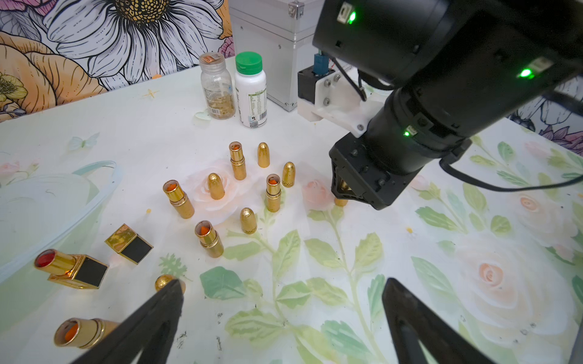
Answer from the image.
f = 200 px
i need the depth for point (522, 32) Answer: Around 88 millimeters
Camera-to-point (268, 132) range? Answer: Around 376 millimeters
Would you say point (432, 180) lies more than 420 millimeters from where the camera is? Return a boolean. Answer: False
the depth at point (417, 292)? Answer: Around 233 millimeters
